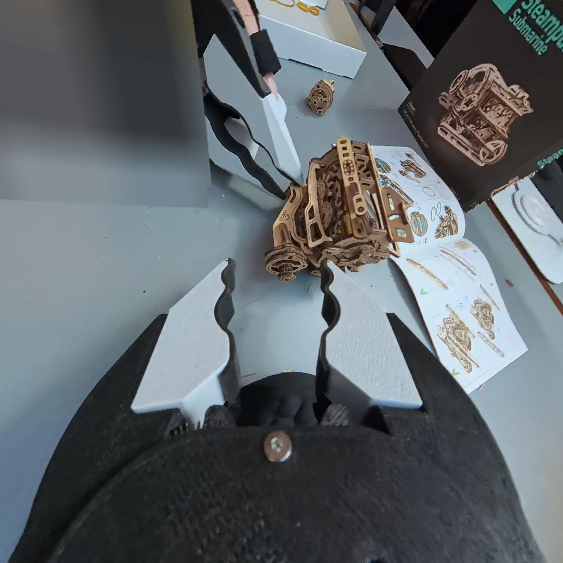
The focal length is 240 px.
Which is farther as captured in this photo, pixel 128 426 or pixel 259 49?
pixel 259 49

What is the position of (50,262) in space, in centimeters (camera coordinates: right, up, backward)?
(-14.7, 1.2, -15.0)

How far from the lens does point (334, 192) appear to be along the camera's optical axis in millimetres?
167

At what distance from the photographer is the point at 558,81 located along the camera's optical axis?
0.756 feet

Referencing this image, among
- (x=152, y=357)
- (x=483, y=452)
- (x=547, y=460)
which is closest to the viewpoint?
(x=483, y=452)

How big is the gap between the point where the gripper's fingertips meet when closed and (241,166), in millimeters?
91

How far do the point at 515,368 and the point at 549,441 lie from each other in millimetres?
71

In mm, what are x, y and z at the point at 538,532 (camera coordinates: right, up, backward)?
(215, -210, -198)

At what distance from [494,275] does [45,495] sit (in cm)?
41.6

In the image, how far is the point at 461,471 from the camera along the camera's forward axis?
0.050m

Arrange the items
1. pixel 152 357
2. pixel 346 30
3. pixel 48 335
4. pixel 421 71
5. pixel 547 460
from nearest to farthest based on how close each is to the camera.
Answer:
pixel 152 357 < pixel 48 335 < pixel 547 460 < pixel 346 30 < pixel 421 71

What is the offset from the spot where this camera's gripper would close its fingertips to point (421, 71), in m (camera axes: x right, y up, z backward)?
(0.279, 0.403, -0.314)

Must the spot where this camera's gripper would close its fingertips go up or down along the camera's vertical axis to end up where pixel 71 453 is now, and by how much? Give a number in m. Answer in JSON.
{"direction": "down", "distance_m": 0.051}

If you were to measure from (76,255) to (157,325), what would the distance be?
4.70 inches

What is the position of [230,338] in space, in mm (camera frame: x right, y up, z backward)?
(-18, -20, -81)

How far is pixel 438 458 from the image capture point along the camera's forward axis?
0.169 ft

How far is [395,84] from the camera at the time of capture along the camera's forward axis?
410mm

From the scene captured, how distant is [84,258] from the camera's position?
6.19 inches

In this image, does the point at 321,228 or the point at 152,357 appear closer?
the point at 152,357

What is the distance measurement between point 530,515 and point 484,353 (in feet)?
0.436

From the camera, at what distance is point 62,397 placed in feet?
0.425

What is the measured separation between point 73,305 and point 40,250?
0.043 metres

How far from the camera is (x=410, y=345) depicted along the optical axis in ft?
0.256

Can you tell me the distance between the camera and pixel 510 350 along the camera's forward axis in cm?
26.6

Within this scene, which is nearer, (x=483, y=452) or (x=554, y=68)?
(x=483, y=452)

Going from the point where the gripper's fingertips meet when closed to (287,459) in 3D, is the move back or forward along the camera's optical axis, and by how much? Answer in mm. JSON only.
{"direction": "back", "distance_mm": 104}

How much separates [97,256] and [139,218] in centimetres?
3.9
